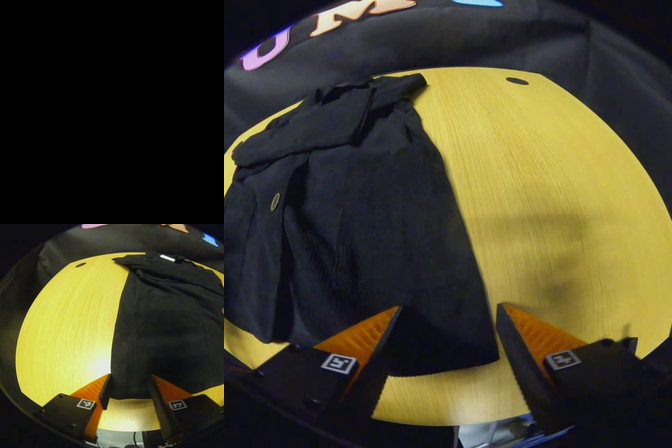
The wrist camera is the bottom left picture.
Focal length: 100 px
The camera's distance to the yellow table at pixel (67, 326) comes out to 188 mm.
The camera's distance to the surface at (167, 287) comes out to 168 mm.
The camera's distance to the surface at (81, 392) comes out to 91 mm.
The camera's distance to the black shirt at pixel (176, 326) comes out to 138 mm.
